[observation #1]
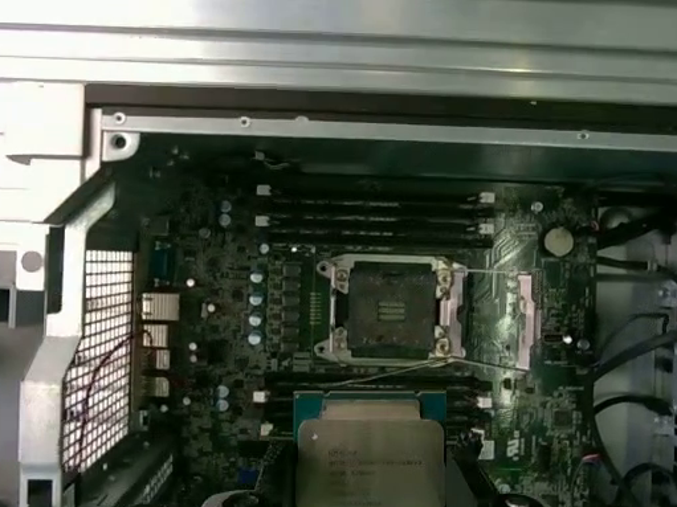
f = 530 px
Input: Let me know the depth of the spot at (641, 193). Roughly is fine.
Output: 38 centimetres.
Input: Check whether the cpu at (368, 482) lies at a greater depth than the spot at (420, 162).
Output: No.
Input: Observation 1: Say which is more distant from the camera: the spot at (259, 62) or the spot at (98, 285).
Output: The spot at (259, 62).
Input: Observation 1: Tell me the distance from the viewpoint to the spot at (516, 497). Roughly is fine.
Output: 11 centimetres.
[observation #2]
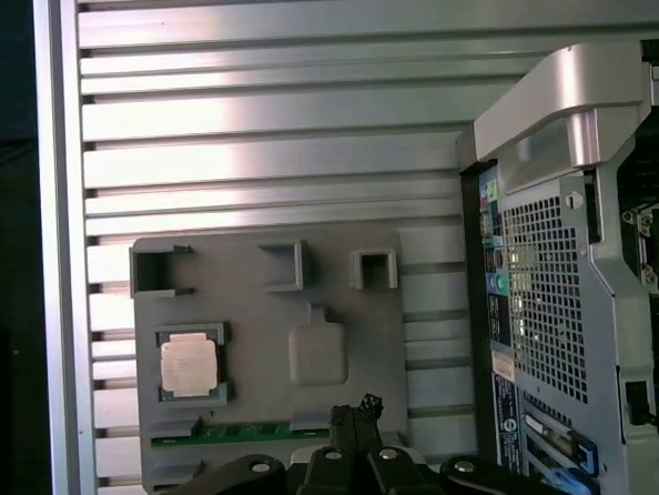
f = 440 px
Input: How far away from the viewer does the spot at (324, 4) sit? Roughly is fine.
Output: 37 centimetres.
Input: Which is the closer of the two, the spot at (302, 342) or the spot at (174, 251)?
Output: The spot at (302, 342).
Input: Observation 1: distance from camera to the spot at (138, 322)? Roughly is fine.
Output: 33 centimetres.
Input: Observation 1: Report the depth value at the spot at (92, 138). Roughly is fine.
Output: 21 centimetres.
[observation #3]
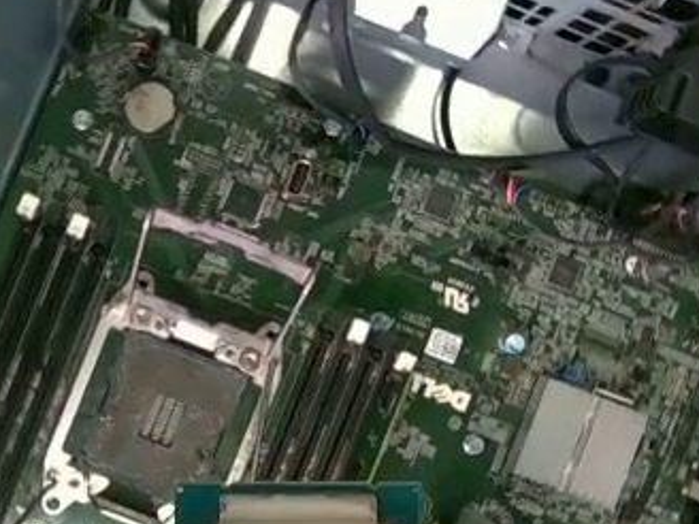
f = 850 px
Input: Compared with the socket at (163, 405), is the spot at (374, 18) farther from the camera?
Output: No.
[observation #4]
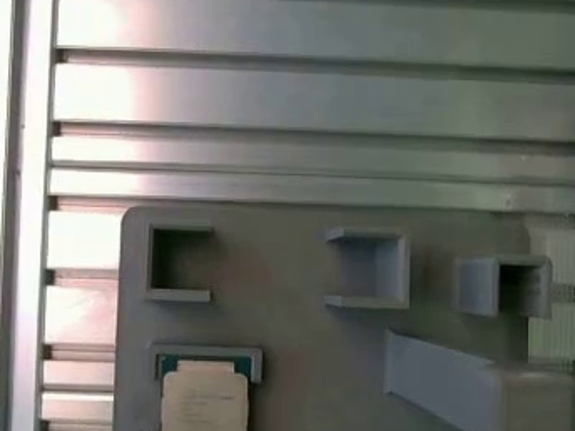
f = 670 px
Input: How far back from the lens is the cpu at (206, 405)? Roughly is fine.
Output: 32 centimetres.
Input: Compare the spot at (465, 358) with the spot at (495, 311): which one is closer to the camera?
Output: The spot at (465, 358).
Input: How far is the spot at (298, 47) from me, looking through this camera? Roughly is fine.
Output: 37 centimetres.
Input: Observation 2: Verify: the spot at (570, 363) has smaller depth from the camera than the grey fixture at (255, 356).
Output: Yes.
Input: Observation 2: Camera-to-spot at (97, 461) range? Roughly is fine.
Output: 36 centimetres.
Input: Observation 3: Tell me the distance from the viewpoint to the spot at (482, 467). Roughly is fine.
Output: 35 centimetres.
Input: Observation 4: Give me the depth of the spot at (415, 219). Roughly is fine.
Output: 37 centimetres.
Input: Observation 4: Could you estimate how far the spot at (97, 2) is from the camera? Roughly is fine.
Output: 36 centimetres.
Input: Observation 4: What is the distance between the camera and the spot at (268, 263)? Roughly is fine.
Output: 35 centimetres.
